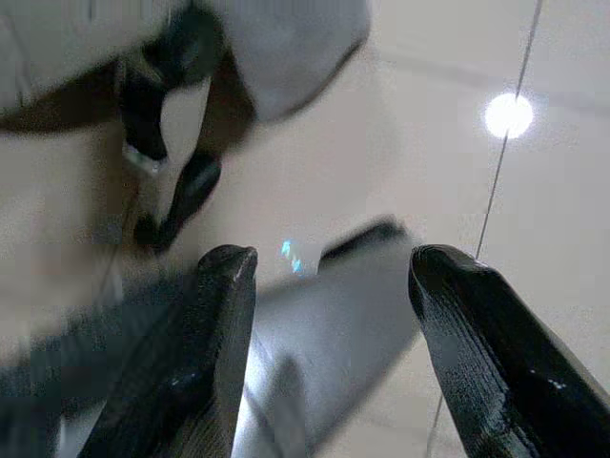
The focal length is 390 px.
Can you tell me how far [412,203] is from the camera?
598 mm

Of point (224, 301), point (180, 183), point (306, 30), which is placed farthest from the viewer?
point (180, 183)

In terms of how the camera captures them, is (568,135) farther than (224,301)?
Yes

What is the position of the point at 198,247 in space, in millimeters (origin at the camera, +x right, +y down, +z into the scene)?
(-168, 37, 617)

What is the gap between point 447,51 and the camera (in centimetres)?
63.2

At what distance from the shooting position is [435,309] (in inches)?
3.40

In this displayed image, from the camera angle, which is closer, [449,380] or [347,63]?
[449,380]

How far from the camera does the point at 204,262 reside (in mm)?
84

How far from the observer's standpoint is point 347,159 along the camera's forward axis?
61.3cm

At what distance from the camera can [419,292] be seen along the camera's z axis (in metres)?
0.096

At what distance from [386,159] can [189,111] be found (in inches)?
12.34

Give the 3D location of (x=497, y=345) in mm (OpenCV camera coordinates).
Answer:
(31, 19, 61)

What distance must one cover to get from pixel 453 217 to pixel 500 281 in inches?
21.73

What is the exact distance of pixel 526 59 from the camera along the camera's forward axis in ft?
2.040

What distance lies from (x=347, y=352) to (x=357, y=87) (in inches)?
21.96

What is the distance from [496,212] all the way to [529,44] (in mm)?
284

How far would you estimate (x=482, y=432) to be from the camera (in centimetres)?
6.8

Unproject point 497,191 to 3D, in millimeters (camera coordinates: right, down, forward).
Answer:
(296, -51, 594)

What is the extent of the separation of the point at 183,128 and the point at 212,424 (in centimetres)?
43.3

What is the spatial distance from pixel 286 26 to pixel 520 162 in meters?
0.410

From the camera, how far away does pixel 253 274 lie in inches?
4.07

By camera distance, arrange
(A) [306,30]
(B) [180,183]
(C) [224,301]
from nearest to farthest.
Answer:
(C) [224,301], (A) [306,30], (B) [180,183]

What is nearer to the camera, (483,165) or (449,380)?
(449,380)
